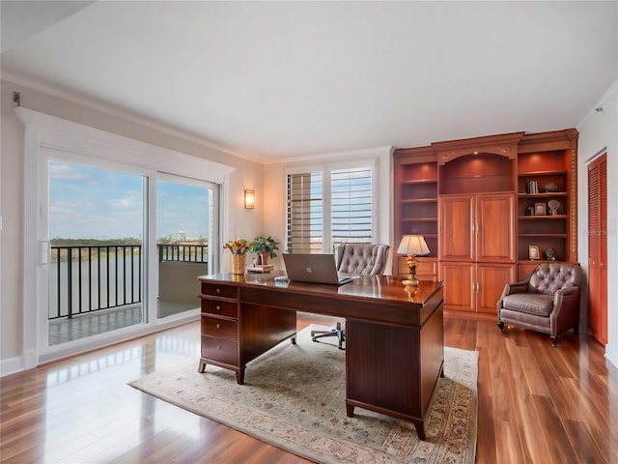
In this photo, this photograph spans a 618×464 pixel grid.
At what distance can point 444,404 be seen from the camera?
88.4 inches

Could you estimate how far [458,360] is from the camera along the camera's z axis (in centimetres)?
306

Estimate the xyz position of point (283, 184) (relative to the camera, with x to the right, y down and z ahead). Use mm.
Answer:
(-455, -850, 5852)

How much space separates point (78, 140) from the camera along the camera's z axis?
3264mm

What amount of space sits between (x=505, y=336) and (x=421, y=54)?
10.6 feet

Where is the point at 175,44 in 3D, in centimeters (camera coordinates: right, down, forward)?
(-95, -133, 234)

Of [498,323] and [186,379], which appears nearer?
[186,379]

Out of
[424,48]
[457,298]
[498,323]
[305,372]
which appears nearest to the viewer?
[424,48]

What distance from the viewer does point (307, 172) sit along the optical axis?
5.66m

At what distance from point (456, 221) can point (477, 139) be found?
1.19 m

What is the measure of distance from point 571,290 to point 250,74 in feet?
13.4

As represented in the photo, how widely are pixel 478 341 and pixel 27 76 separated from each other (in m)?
5.07

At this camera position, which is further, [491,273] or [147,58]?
[491,273]

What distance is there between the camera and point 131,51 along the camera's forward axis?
2.42m

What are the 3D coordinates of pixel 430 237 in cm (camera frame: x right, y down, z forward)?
(197, 9, 534)

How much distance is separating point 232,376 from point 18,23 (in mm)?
2518

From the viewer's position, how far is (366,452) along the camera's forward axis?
69.0 inches

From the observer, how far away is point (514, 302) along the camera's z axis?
3930mm

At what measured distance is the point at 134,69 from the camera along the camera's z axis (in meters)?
2.68

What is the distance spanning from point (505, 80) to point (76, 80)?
375 centimetres

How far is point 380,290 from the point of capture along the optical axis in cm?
220

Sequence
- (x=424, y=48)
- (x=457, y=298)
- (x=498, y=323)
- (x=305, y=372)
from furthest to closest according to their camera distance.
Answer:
1. (x=457, y=298)
2. (x=498, y=323)
3. (x=305, y=372)
4. (x=424, y=48)
